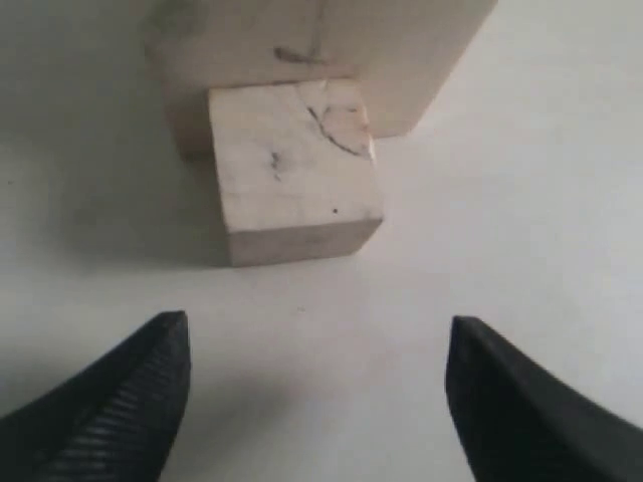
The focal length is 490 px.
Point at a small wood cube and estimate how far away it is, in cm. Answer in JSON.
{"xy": [299, 191], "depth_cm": 11.9}
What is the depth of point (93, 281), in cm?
14.4
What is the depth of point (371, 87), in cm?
13.7
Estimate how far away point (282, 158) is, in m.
0.12
